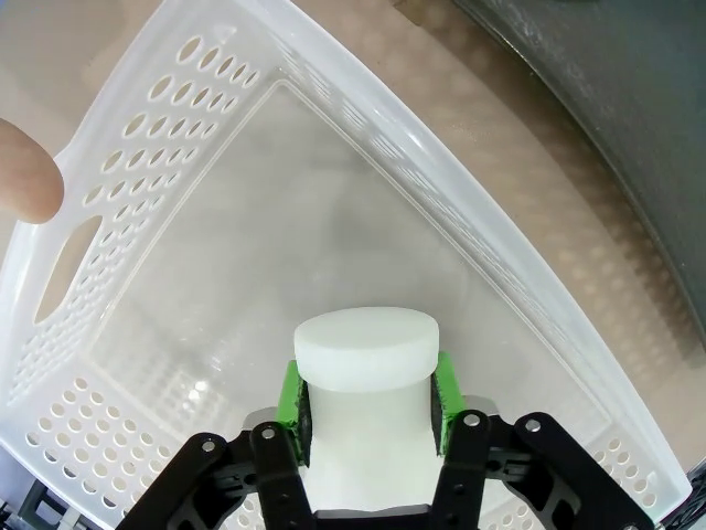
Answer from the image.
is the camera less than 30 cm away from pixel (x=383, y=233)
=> Yes.
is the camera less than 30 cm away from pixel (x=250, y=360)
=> Yes.
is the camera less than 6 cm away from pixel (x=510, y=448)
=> No.
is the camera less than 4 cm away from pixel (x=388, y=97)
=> No.
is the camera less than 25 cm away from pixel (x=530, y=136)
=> Yes.
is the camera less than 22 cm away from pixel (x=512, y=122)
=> Yes.
